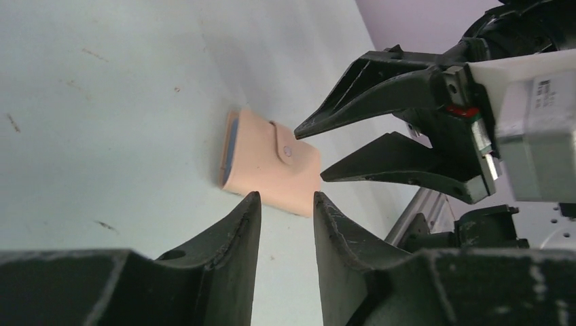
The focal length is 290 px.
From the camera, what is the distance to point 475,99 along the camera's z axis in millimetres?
155

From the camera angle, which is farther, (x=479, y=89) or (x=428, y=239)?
(x=428, y=239)

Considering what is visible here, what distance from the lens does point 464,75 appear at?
0.150 metres

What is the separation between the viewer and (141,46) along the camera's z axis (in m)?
0.219

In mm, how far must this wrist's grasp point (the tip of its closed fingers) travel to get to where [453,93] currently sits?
106

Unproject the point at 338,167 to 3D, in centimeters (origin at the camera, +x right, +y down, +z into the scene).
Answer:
(4.3, 0.3, 25.8)

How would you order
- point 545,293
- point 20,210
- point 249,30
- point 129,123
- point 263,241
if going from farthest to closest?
point 249,30 > point 263,241 > point 129,123 > point 20,210 > point 545,293

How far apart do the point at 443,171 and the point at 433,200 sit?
0.489 meters

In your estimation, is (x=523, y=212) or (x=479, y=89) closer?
(x=479, y=89)

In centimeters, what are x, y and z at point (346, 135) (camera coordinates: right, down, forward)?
(8.3, -4.1, 42.2)

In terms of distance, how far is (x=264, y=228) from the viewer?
0.258 metres

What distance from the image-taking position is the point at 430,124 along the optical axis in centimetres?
18.9

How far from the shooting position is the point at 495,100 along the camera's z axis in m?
0.145

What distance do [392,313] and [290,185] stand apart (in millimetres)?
228

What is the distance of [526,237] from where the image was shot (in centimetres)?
34.2

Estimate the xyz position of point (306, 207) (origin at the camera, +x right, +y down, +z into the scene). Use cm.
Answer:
(1.6, 4.2, 28.4)

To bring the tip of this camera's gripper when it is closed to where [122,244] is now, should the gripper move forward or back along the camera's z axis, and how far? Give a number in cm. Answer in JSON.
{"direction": "forward", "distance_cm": 2.3}

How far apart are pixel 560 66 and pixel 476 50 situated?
0.217 feet

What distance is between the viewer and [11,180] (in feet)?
0.476

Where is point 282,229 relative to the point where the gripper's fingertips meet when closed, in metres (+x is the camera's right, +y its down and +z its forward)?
(-0.005, 0.043, 0.125)

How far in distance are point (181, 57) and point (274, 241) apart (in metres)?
0.178

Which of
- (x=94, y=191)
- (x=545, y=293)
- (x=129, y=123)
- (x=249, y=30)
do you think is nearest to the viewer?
(x=545, y=293)

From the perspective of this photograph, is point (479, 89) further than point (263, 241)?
No

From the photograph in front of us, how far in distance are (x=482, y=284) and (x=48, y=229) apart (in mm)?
189

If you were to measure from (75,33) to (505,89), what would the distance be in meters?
0.251

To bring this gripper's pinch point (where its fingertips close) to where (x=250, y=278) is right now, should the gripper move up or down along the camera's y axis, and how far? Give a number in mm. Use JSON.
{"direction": "down", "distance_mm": 23}

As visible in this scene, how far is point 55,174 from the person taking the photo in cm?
15.8
